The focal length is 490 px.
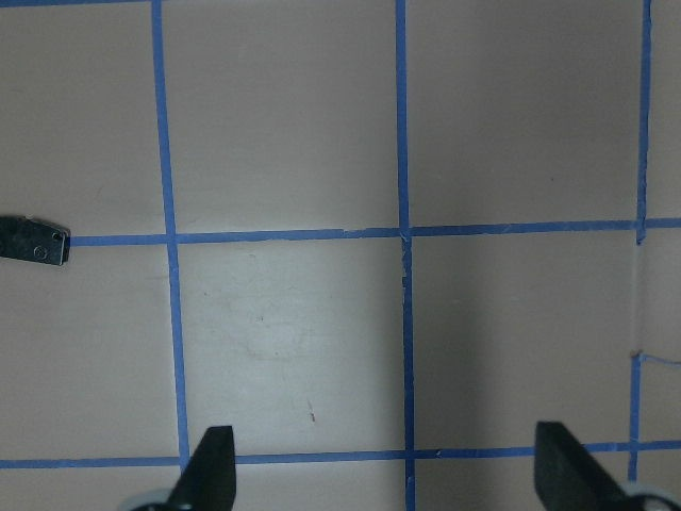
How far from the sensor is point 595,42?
491 millimetres

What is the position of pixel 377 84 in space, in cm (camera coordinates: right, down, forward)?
(3.4, -17.3, 49.5)

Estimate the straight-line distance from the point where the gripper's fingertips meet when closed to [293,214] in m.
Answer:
0.367

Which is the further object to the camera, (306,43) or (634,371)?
(634,371)

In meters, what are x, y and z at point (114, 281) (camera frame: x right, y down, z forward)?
(-0.238, 0.025, 0.513)

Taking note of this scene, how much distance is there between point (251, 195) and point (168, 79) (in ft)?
0.461

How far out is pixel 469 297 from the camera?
516 millimetres

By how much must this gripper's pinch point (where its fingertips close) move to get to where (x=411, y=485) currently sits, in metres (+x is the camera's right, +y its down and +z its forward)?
(0.061, 0.191, 0.375)

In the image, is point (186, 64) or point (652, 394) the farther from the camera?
point (652, 394)

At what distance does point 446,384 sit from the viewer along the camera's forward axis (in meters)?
0.525

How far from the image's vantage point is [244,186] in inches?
19.84

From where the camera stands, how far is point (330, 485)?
53.5cm

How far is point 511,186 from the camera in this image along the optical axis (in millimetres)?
505

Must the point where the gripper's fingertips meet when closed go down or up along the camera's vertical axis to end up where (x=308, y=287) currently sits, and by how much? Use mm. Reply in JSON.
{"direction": "up", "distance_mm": 26}

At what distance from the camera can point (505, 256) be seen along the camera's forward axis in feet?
1.680

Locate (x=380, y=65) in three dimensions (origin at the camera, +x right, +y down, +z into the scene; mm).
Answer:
(37, -192, 493)

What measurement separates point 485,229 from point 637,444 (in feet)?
0.947

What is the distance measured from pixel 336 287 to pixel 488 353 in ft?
0.576

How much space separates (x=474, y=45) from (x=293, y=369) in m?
0.379

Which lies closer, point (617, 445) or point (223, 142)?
point (223, 142)

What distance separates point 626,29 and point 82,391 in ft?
2.202

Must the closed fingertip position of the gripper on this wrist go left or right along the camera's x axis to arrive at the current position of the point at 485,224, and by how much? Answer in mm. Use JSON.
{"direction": "right", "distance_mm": 134}

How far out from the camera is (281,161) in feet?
1.645

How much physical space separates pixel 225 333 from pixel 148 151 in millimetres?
202

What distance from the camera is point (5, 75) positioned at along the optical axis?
0.492 metres
